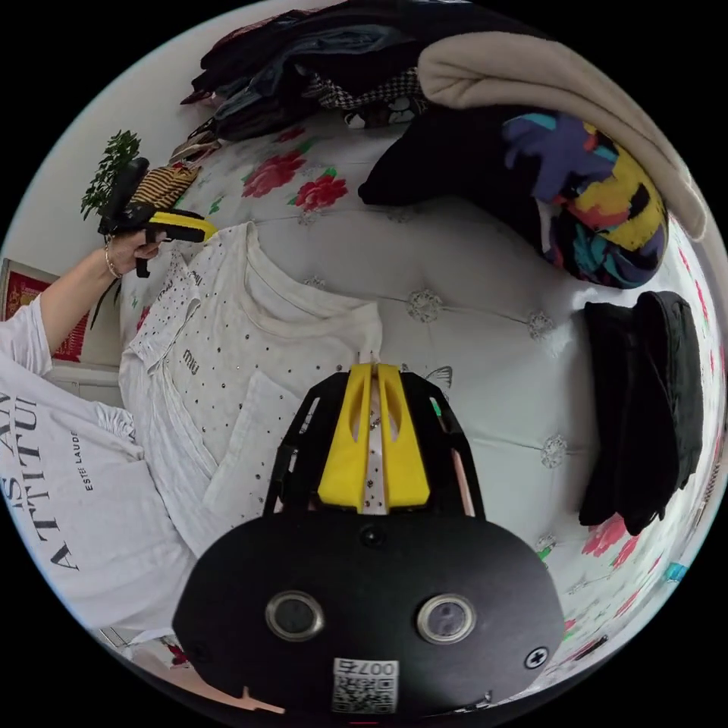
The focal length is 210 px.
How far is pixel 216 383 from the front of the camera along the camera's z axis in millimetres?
234

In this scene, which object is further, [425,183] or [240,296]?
[240,296]

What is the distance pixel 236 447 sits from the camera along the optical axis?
0.22m

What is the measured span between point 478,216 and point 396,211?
0.10 m

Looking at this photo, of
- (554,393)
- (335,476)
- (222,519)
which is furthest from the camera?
(222,519)

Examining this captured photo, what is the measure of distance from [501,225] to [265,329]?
0.30 meters

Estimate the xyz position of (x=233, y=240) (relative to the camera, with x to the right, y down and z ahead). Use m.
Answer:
(-0.202, -0.204, 0.263)

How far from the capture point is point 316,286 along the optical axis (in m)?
0.22

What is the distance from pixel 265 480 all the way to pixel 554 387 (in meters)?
0.31

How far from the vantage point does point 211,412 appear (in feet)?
0.76

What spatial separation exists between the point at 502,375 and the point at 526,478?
0.10 meters

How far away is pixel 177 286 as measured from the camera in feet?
0.95

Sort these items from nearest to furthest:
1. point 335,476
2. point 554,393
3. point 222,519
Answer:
point 335,476, point 554,393, point 222,519

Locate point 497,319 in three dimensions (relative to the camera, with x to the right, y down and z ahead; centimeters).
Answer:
(12.7, -4.8, 17.5)

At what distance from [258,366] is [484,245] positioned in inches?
10.98

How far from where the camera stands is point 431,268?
194 millimetres

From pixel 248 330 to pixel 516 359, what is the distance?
28.7 cm

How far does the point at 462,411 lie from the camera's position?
17.5 cm

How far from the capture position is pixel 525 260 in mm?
171

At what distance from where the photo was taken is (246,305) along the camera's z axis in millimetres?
235

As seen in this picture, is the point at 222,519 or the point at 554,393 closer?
the point at 554,393

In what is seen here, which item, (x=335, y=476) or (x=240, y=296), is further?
(x=240, y=296)

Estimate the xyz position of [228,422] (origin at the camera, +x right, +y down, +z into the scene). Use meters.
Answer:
(-0.160, 0.061, 0.223)
